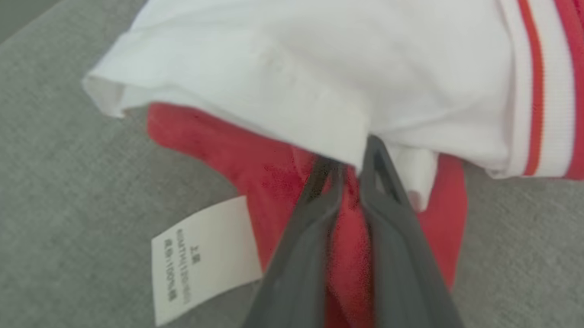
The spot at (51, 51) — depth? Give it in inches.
4.9 in.
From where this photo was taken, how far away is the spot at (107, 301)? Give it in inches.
3.9 in.
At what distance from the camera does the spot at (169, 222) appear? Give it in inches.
4.1 in.
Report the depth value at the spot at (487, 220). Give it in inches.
3.9 in.
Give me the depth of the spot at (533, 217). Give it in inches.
3.8 in.
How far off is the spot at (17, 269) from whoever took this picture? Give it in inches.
4.1 in.
